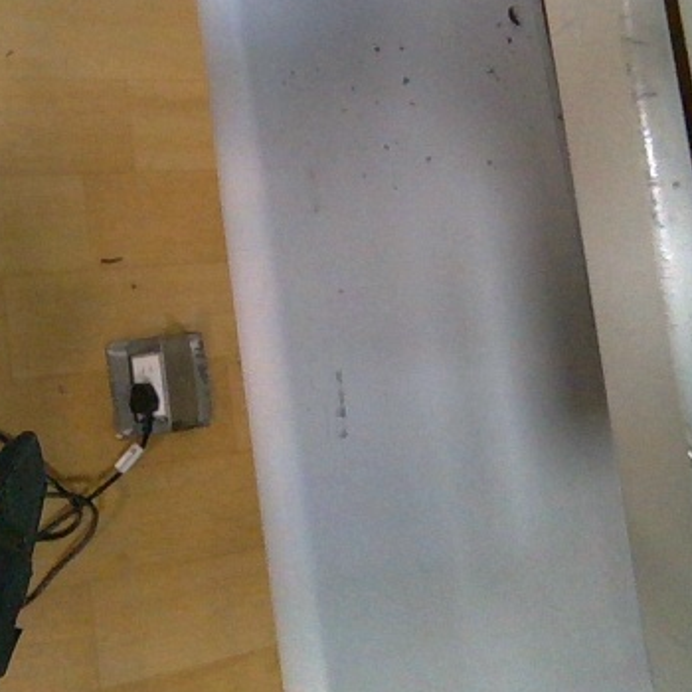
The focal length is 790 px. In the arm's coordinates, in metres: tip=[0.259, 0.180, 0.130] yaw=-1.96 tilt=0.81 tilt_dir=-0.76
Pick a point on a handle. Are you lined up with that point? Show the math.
Handle: at (635, 291)
Where the gripper would land if lowered straight down: (139, 449)
Error right in the picture ≈ 0.025 m
Error up in the picture ≈ 0.019 m
Picture right, in the arm's axes = (cos(yaw), sin(yaw)) = (cos(-1.96), sin(-1.96)) = (-0.379, -0.925)
Picture up, in the arm's axes = (-sin(yaw), cos(yaw)) = (0.925, -0.379)
Move = error right × picture right + error up × picture up = 0.025 × (-0.379, -0.925) + 0.019 × (0.925, -0.379) = (0.008, -0.030) m
Goal = tip + move = (0.259, 0.180) + (0.008, -0.030) = (0.267, 0.150) m
Distance to move = √(0.008² + (-0.030)²) = 0.031 m
Lined up (within 0.02 m)? 0.031 ≥ 0.02, so no
